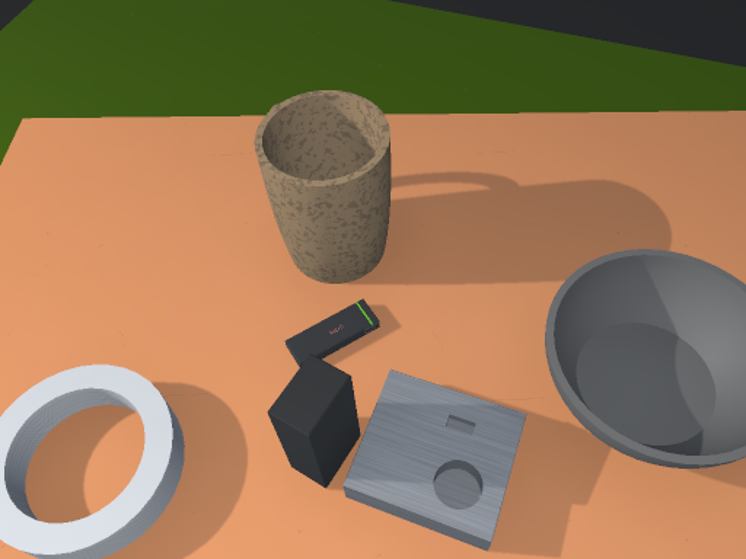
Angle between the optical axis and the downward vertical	34 deg
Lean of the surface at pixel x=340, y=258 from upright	4 deg
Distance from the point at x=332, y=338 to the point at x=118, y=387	0.128 metres
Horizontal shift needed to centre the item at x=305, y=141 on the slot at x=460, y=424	0.161 metres
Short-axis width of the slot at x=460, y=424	0.007 metres
